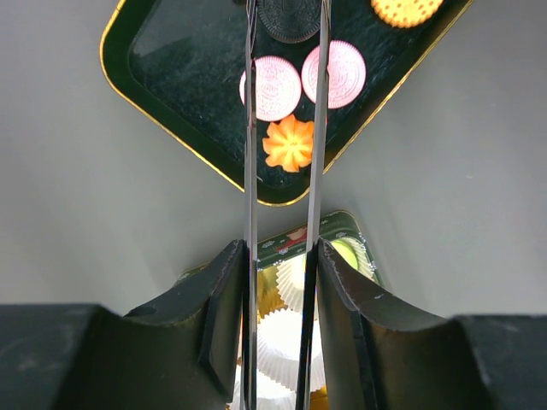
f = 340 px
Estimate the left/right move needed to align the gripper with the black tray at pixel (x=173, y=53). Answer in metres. 0.080 m left.
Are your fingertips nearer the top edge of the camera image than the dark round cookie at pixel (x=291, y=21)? No.
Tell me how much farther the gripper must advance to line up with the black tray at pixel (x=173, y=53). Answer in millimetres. 164 mm.
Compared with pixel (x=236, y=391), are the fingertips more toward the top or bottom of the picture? Top.
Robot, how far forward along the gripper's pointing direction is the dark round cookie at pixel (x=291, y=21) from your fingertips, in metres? 0.159 m.
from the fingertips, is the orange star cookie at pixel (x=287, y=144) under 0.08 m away No.
